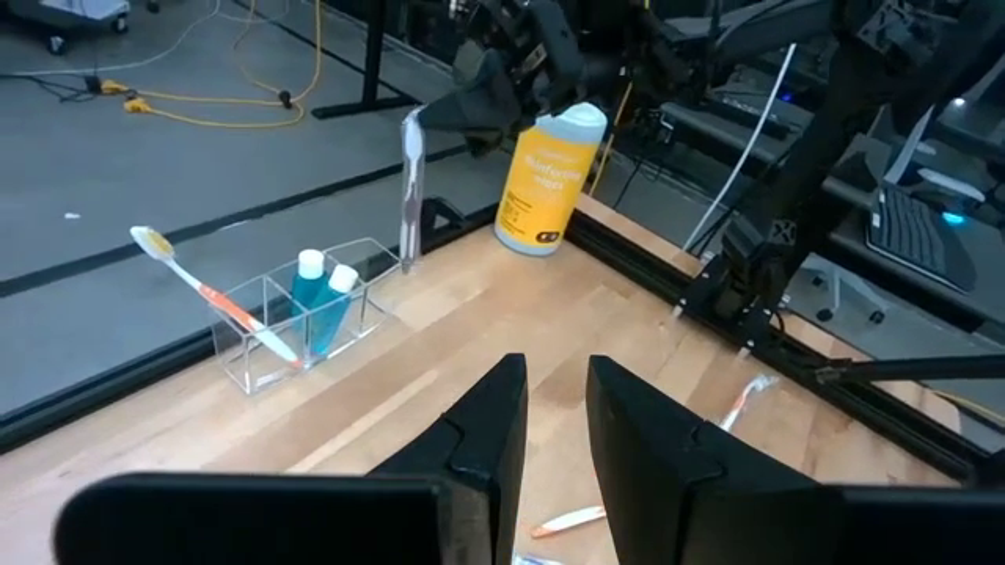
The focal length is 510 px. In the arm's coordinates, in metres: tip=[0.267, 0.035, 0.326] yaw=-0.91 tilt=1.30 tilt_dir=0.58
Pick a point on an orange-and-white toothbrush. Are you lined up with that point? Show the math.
Orange-and-white toothbrush: at (148, 237)
Where the gripper would land, going straight down: below the image
Error right in the image ≈ -0.240 m
Error up in the image ≈ 0.257 m
Image right, in the arm's axes = (cos(yaw), sin(yaw)) = (cos(-0.91), sin(-0.91)) = (0.614, -0.790)
Image up, in the arm's axes = (-sin(yaw), cos(yaw)) = (0.790, 0.614)
Move = error right * image right + error up * image up = -0.240 * (0.614, -0.790) + 0.257 * (0.790, 0.614) = (0.056, 0.347) m
Target = tip + move = (0.267, 0.035) + (0.056, 0.347) = (0.323, 0.382) m
Length of the move = sqrt(0.056^2 + 0.347^2) = 0.351 m
Lined up (within 0.02 m)? 0.351 >= 0.02, so no
